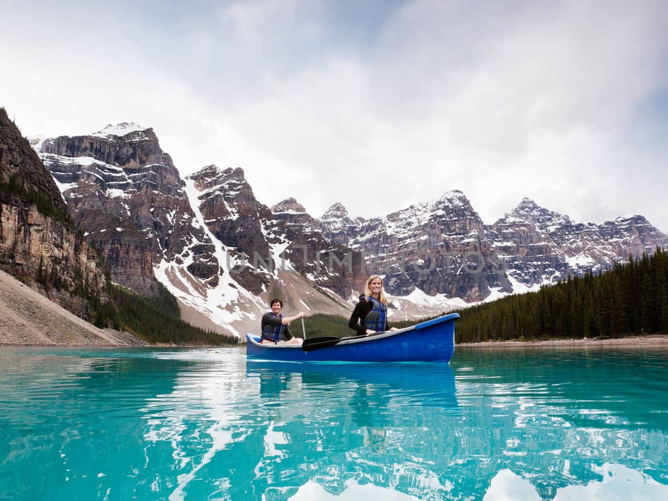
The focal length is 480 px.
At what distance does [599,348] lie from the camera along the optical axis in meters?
45.8

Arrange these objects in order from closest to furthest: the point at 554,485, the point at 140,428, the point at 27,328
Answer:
the point at 554,485, the point at 140,428, the point at 27,328

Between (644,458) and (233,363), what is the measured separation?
87.6ft

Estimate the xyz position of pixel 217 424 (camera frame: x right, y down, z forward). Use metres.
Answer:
(-1.80, 2.72, 7.52)

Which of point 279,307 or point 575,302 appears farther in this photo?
point 575,302

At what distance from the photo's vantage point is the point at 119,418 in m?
8.19

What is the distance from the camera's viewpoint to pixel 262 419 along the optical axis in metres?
7.94

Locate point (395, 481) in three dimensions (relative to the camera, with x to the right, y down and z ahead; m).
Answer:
(0.57, 2.11, 4.29)

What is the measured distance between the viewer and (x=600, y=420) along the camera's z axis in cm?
694

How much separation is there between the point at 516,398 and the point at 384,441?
5007 millimetres

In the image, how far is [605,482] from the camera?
13.0ft

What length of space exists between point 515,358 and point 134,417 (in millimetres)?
26858

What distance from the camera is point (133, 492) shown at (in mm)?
4169

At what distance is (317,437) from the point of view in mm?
6362

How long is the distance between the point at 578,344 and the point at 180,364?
5202 centimetres

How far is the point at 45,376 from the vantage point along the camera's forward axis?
17.0m

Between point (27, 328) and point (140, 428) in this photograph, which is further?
point (27, 328)

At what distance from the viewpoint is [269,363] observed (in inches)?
908

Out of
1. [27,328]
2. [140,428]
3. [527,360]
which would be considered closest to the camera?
[140,428]

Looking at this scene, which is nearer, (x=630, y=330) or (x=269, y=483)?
(x=269, y=483)

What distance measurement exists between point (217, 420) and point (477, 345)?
7281 centimetres

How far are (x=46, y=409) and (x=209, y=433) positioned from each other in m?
4.39

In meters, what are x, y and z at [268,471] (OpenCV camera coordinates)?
(-0.64, 2.20, 4.76)
